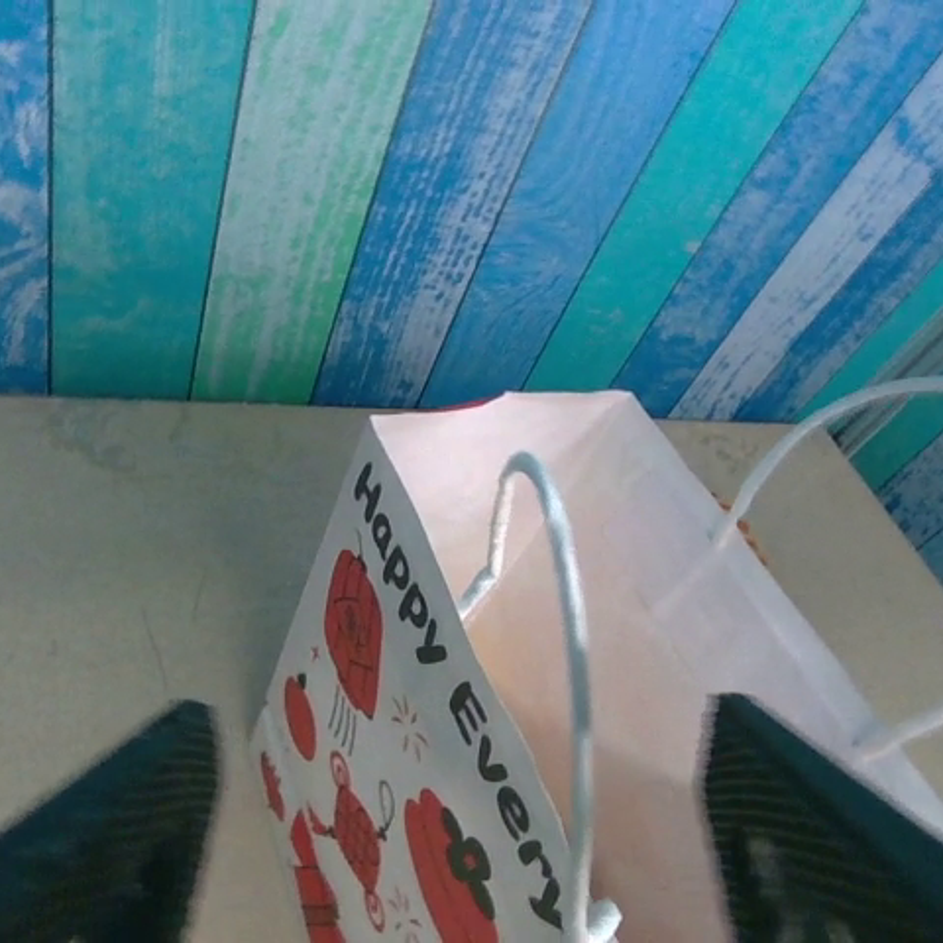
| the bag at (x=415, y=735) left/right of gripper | Left. |
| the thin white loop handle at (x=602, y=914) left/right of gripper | Right. |
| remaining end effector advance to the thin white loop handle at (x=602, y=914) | 3.6 cm. |
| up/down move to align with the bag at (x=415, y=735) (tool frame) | 10.1 cm down. |
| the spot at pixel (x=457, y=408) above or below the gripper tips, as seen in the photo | Above. |
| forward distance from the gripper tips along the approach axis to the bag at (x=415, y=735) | 9.8 cm. |
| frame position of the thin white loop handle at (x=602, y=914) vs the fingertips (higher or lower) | Lower. |
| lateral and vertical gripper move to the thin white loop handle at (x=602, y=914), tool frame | 3.2 cm to the right / 9.1 cm down. |
